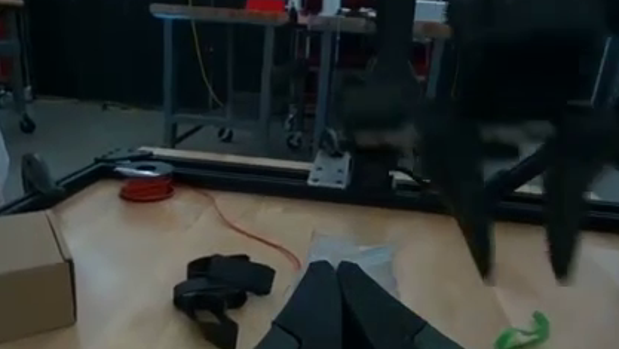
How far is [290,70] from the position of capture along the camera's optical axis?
311.6 centimetres

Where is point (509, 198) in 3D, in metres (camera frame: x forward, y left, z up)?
(0.626, -0.258, -0.031)

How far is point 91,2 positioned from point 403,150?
492.3 cm

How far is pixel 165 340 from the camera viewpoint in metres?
0.324

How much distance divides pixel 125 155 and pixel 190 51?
3.210 meters

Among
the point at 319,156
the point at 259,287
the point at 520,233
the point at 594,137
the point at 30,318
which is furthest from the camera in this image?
the point at 319,156

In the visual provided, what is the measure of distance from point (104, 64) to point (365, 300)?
503.3 cm

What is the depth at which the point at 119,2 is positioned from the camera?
4454 millimetres

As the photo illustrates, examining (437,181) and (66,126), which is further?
(66,126)

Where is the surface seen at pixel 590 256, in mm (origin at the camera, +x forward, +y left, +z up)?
(525, -306, -90)

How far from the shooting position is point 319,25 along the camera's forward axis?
2.586 m

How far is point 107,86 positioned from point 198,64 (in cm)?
143.3

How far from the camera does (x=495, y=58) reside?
0.251 metres

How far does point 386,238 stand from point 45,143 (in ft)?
11.171

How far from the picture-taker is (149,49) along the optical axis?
14.867 ft

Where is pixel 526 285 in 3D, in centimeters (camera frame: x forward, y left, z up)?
(44.7, -20.2, -10.4)

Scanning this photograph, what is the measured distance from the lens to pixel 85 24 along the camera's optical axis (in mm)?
4515

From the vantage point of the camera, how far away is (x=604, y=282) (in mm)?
465

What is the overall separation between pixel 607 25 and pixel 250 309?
0.949 feet

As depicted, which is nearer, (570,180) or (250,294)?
(570,180)

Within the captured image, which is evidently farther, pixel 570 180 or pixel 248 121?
pixel 248 121

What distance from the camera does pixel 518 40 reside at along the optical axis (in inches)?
9.51

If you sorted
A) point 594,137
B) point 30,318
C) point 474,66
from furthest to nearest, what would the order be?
point 30,318
point 474,66
point 594,137
